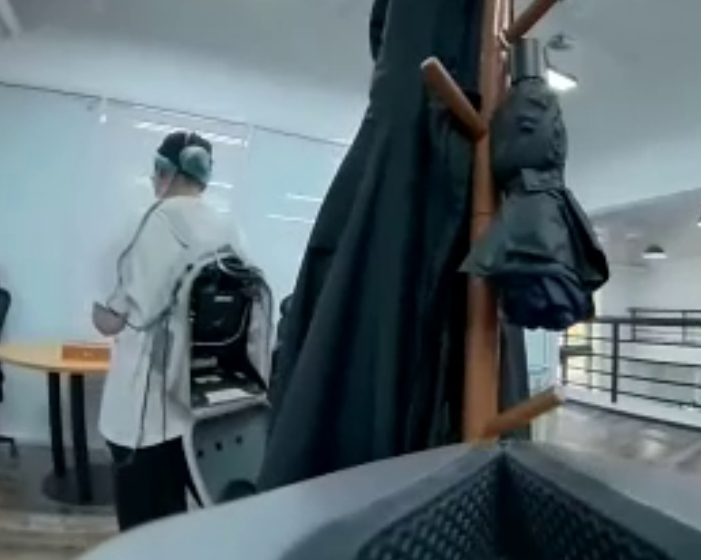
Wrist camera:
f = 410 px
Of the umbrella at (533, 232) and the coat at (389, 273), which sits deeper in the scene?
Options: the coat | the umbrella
the coat
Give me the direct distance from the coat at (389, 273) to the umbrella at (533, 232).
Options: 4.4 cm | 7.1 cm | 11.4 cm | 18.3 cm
18.3 cm
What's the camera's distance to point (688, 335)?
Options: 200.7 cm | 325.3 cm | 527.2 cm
325.3 cm
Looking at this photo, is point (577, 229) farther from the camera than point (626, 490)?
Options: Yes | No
Yes
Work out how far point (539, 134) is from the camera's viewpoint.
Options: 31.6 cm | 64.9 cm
31.6 cm
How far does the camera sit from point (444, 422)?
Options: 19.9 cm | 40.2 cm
40.2 cm
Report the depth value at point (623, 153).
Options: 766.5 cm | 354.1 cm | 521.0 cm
354.1 cm
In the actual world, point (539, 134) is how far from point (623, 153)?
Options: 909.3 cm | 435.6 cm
435.6 cm
